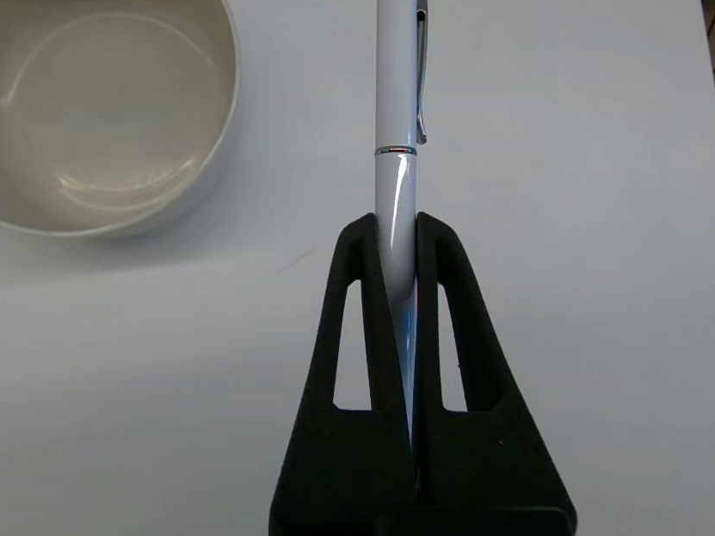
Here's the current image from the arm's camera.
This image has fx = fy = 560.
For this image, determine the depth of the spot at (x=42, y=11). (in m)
0.222 metres
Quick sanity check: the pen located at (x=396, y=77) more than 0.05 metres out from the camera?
Yes
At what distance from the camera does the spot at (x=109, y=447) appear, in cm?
22.8 centimetres
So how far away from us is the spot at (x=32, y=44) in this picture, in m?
0.225 metres
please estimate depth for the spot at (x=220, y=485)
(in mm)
233 millimetres
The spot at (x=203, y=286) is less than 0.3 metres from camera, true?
Yes
